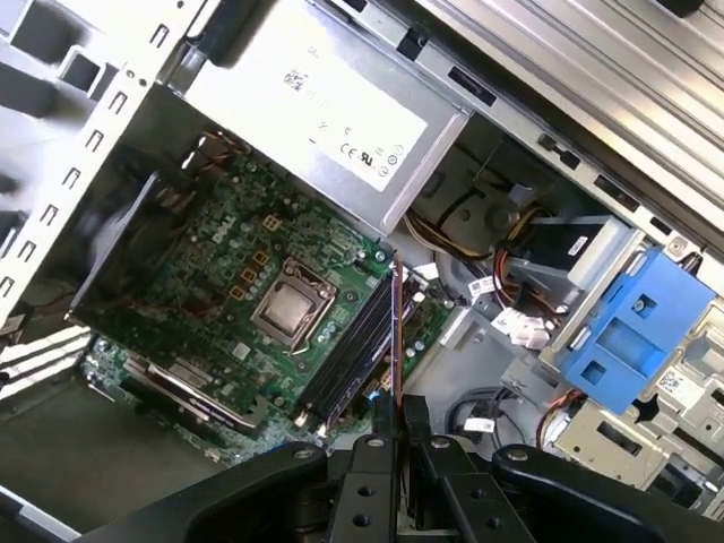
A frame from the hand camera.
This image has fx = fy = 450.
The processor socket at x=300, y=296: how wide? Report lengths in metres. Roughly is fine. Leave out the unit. 0.05
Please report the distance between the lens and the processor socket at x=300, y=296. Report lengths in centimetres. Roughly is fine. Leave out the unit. 38
